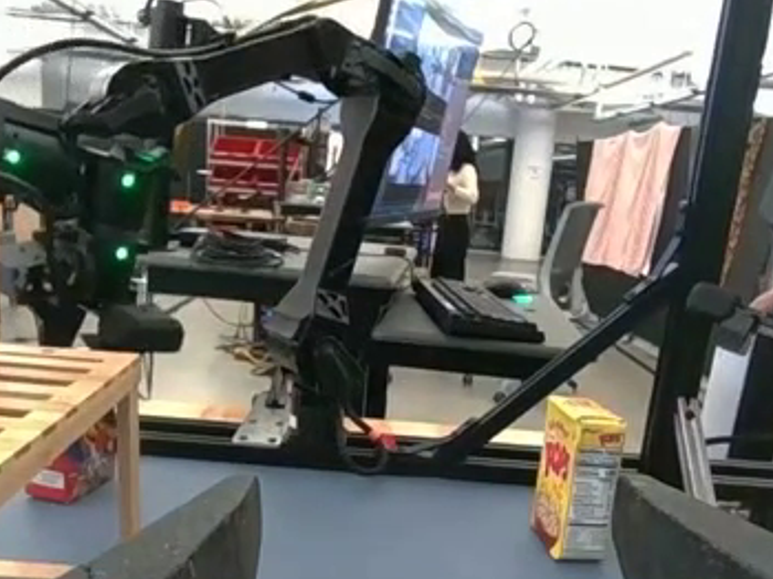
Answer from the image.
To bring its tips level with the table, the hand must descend 25.5 cm.
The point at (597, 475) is 7.4 cm above the table.
